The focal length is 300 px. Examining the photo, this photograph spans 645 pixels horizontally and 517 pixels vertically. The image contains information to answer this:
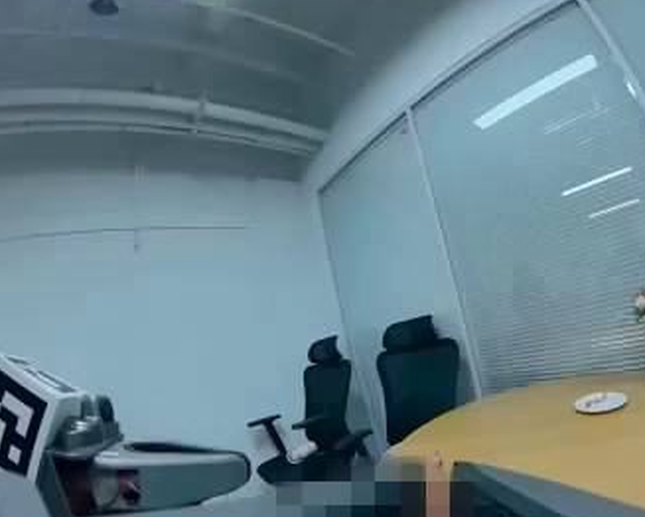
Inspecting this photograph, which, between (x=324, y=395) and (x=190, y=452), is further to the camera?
(x=324, y=395)

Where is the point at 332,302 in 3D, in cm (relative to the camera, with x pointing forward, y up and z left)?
(235.8, -34.1, -6.9)

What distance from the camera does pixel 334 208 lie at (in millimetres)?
2373

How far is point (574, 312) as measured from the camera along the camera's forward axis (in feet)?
2.839

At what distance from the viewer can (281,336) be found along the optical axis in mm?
2229

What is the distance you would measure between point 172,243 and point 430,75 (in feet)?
6.582

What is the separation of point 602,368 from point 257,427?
82.30 inches

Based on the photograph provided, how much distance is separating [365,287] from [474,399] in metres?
1.035

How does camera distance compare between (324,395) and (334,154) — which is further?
(334,154)

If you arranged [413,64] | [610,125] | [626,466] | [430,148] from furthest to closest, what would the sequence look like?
[413,64], [430,148], [610,125], [626,466]

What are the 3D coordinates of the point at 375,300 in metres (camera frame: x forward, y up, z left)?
(1.932, -0.273, -0.338)

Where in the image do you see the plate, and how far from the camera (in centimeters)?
(600, 403), 49.2 centimeters

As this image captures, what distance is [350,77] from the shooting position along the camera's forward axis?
227.6 cm

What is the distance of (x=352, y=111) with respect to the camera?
2.221 meters

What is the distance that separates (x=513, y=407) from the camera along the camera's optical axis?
74.3 cm

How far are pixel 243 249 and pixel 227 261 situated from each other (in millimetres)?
150

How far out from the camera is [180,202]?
238.8 cm

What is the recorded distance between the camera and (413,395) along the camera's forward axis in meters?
1.376
